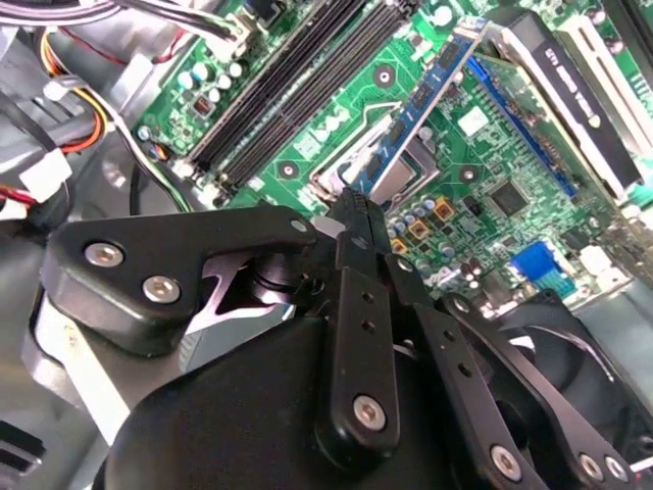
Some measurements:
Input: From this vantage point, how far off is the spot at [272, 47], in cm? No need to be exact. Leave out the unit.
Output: 21
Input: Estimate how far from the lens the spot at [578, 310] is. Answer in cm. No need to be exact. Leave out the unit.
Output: 23
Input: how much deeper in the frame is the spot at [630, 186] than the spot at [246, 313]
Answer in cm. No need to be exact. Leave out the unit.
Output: 5
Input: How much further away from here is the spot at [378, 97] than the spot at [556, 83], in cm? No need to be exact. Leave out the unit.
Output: 7
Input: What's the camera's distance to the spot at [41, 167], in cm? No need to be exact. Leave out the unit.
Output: 17
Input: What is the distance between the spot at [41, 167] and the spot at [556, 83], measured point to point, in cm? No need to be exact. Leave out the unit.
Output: 21
